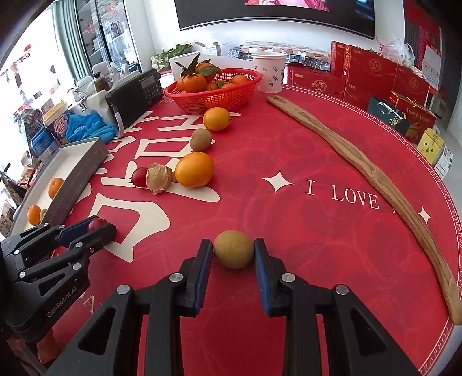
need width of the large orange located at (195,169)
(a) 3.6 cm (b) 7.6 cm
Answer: (a)
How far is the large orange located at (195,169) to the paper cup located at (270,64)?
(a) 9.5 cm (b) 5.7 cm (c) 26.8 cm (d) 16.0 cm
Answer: (c)
